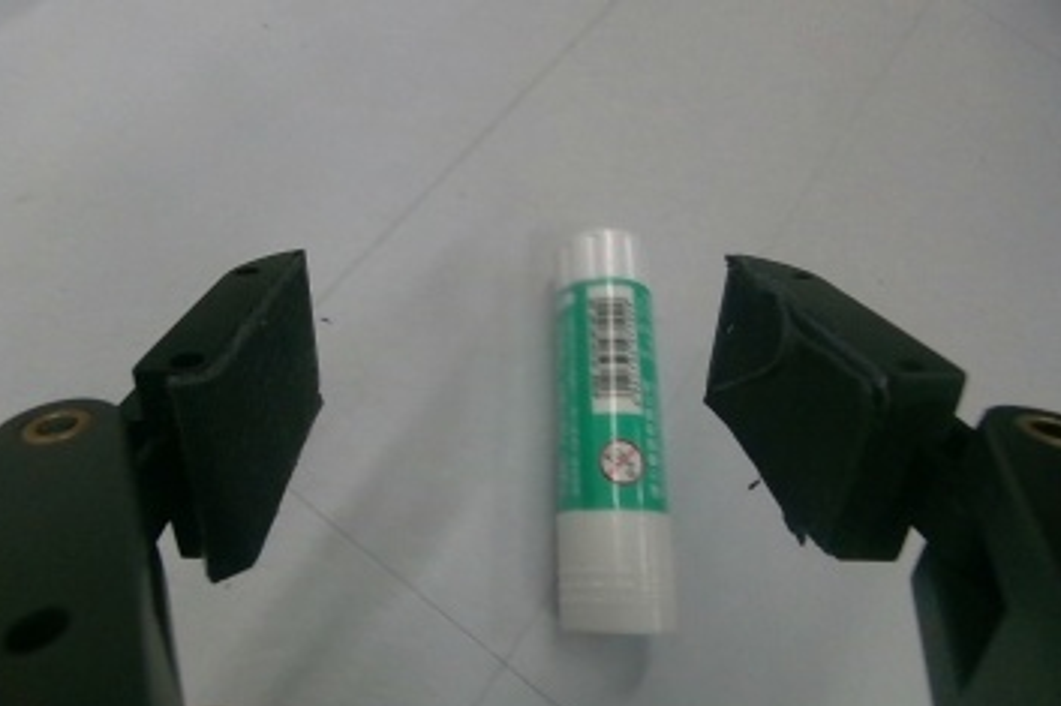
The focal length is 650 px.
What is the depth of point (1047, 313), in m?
0.21
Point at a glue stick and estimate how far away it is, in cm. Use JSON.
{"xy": [614, 563], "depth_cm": 14.7}
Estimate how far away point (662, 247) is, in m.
0.20
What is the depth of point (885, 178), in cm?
21.8
